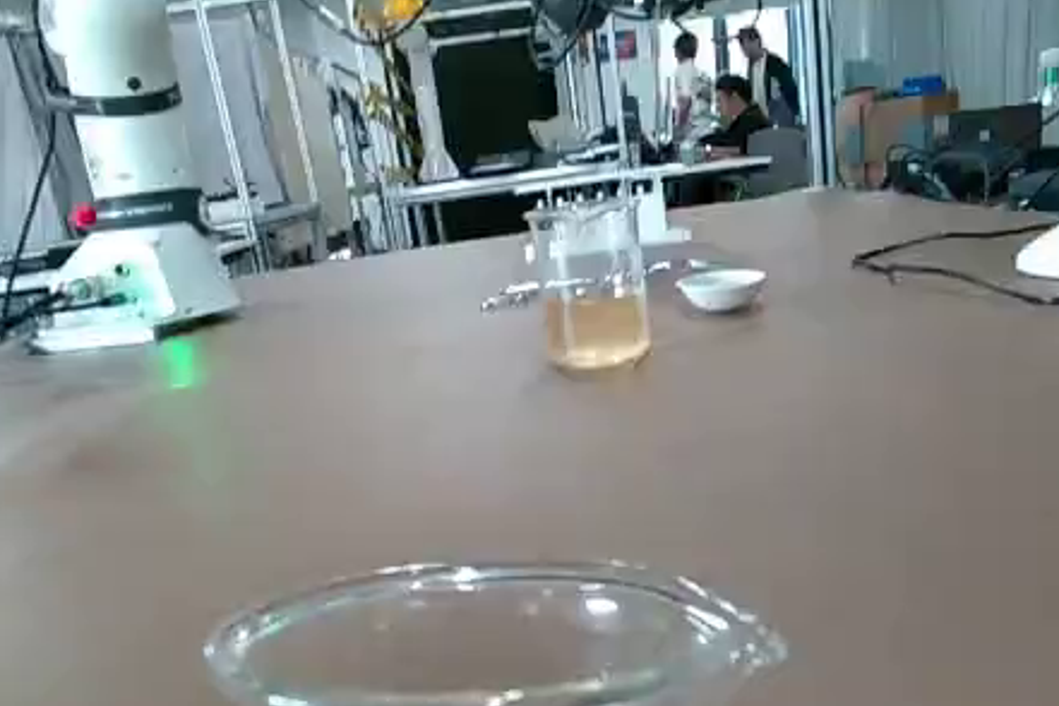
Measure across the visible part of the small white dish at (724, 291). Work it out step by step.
Real size ≈ 5.8 cm
Opposite edges: (683, 291), (760, 291)
Size in pixels = 760 - 683 = 77 px
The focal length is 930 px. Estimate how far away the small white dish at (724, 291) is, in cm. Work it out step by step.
Distance = focal length · real size / size in pixels = 930 · 5.8 / 77 = 70.1 cm
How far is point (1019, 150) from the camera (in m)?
1.346
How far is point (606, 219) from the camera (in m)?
0.599
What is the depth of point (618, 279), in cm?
59.9
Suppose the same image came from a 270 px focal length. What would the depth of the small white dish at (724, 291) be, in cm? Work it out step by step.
Distance = focal length · real size / size in pixels = 270 · 5.8 / 77 = 20.3 cm
